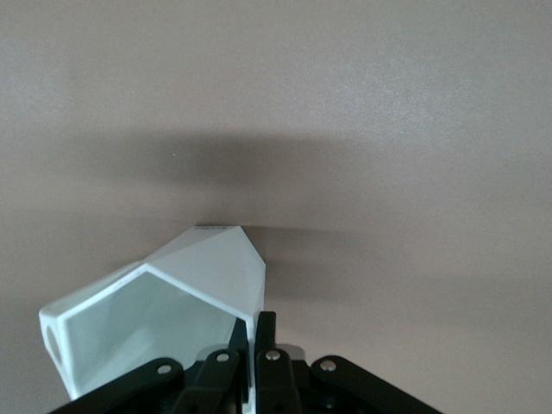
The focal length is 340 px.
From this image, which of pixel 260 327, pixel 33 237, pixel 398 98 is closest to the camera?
pixel 260 327

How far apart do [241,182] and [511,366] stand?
21.9 cm

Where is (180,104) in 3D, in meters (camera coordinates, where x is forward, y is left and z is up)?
(0.205, 0.060, 0.064)

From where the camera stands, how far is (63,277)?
0.24m

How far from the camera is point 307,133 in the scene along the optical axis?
0.660 ft

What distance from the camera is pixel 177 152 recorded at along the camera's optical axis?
0.21 m

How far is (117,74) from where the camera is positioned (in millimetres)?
204

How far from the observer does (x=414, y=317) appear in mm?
222

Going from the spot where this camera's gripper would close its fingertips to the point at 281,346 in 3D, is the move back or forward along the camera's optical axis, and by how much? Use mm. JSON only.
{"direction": "forward", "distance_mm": 60}

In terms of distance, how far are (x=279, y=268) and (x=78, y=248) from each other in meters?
0.14

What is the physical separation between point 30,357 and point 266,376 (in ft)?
0.86

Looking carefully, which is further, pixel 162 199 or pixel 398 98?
pixel 162 199

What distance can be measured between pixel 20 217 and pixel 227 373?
0.22 meters

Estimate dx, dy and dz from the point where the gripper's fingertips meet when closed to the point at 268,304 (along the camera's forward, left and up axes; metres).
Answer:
(0.068, -0.004, -0.007)

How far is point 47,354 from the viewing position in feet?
0.86

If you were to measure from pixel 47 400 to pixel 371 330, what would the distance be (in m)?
0.27

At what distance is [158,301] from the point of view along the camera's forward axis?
0.19 metres

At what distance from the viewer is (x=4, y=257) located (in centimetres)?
24.5

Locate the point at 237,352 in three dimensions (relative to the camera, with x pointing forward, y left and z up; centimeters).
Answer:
(12.4, 1.5, -5.4)

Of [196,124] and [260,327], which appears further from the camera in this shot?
[196,124]

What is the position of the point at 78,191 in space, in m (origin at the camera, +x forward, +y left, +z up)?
(0.226, 0.136, 0.011)

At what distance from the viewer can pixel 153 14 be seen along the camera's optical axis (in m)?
0.19

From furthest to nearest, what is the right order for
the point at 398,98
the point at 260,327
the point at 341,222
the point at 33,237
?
1. the point at 33,237
2. the point at 341,222
3. the point at 398,98
4. the point at 260,327

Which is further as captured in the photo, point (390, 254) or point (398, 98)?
point (390, 254)

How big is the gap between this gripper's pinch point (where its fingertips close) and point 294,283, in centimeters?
6.6

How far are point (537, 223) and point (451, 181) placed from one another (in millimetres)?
59

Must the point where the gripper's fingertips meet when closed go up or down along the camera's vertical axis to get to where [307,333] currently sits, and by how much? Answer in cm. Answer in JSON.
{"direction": "down", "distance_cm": 2.8}
